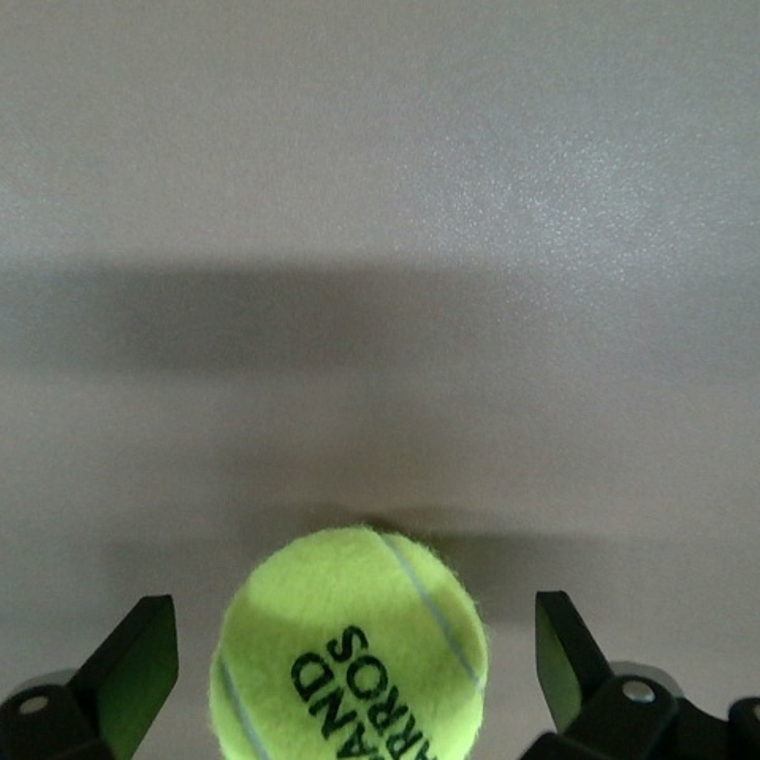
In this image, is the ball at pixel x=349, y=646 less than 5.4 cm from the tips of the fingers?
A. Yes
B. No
A
